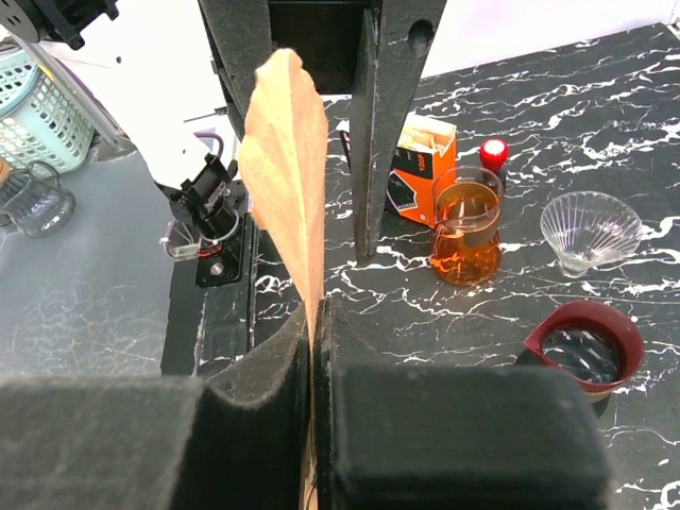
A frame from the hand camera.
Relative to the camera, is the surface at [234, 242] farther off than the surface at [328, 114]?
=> Nope
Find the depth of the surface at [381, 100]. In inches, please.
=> 5.3 inches
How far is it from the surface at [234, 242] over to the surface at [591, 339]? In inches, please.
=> 18.6 inches
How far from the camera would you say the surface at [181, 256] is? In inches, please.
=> 25.5 inches
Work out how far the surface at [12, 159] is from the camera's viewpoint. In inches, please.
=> 31.5 inches
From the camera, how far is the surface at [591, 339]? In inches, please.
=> 15.2 inches
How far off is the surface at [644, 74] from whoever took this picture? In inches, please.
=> 25.2 inches
